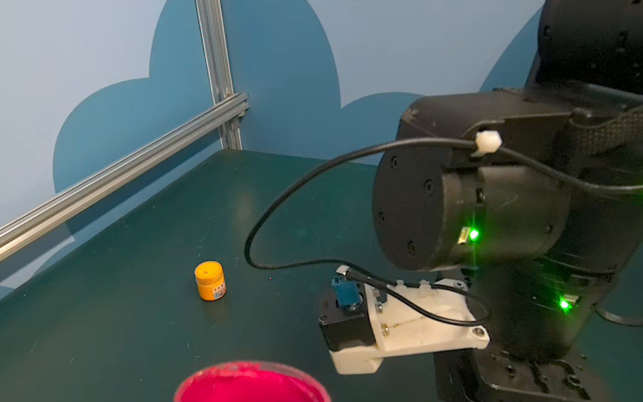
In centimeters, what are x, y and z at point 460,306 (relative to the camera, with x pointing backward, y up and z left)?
(-23.1, -5.4, -7.1)

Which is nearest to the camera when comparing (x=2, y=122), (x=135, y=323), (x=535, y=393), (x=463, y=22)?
(x=535, y=393)

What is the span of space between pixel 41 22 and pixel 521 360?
626 mm

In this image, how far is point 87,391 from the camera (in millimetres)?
347

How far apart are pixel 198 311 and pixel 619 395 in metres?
0.381

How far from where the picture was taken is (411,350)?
0.737ft

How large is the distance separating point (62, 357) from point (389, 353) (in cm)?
35.5

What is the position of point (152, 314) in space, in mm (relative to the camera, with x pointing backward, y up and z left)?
(-435, -124, 195)

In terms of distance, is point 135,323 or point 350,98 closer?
point 135,323

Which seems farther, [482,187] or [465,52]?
[465,52]

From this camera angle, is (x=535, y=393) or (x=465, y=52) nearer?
(x=535, y=393)

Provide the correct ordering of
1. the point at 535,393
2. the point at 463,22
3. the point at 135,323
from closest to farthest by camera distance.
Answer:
the point at 535,393 → the point at 135,323 → the point at 463,22

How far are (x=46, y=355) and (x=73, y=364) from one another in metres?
0.040

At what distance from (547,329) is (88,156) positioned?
0.613 meters

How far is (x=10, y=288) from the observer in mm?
490

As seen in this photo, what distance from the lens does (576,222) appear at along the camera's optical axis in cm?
19.2

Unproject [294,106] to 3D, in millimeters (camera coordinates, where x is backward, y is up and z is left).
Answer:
(-797, 163, 60)

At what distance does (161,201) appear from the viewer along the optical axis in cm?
65.3

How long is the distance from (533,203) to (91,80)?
61.2cm

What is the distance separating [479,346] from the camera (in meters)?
0.221

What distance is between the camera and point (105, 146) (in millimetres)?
615

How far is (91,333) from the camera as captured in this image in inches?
16.14

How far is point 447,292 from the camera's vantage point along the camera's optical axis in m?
0.238
